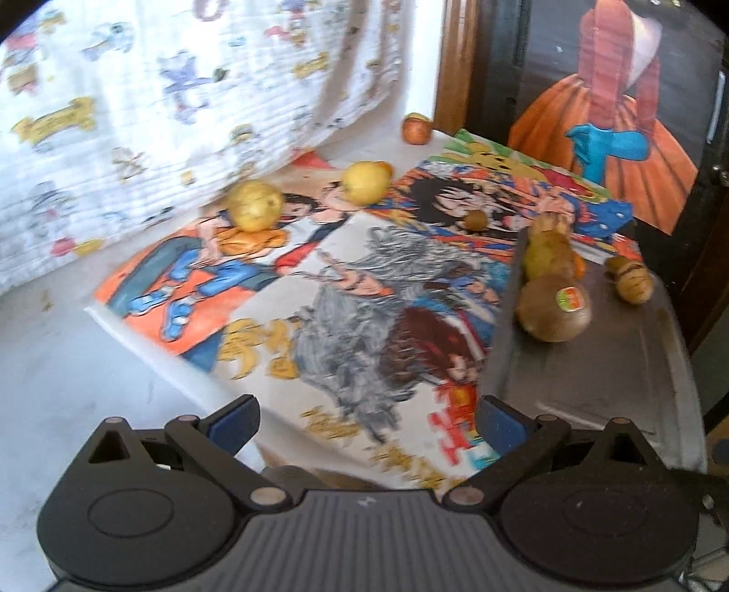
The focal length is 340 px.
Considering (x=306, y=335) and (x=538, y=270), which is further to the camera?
(x=538, y=270)

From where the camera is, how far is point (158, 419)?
1.160 ft

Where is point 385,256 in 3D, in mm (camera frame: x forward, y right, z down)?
(300, 16, -53)

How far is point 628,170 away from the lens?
0.66 metres

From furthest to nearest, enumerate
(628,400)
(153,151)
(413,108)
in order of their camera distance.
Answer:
(413,108) → (153,151) → (628,400)

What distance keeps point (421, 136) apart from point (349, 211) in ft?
1.17

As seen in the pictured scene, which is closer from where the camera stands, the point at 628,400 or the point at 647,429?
the point at 647,429

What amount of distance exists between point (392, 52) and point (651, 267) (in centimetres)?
96.8

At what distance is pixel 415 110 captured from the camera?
26.56 inches

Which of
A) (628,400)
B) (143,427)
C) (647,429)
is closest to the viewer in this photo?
(647,429)

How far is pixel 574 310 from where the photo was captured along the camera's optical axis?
20.7cm

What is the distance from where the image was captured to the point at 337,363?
19.9cm

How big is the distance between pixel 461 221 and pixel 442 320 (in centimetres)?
19.0

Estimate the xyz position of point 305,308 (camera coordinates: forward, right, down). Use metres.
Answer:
(0.238, -0.044, -0.006)

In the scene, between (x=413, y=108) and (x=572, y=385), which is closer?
(x=572, y=385)

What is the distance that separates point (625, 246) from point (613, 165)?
0.55 meters

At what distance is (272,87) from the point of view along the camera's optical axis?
0.964 feet

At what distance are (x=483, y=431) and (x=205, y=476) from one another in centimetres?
10.2

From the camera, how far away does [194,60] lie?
201mm

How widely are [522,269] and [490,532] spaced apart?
28.4 cm

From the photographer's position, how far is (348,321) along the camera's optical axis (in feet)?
0.76

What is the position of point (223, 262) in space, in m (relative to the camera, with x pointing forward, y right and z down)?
(0.275, -0.127, -0.047)

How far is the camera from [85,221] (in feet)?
0.63
